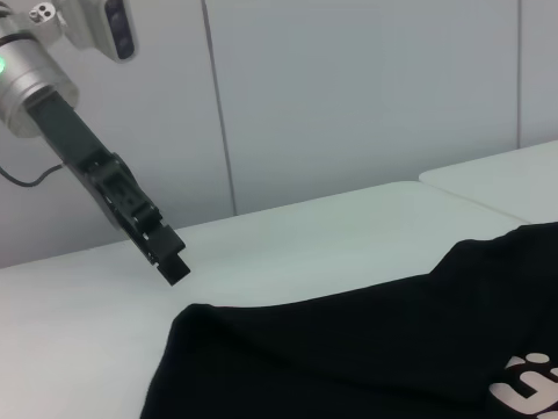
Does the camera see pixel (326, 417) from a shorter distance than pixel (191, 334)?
yep
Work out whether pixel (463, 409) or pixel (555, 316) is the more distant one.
pixel (555, 316)
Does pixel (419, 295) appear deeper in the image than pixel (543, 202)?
nope
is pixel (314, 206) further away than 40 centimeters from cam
yep
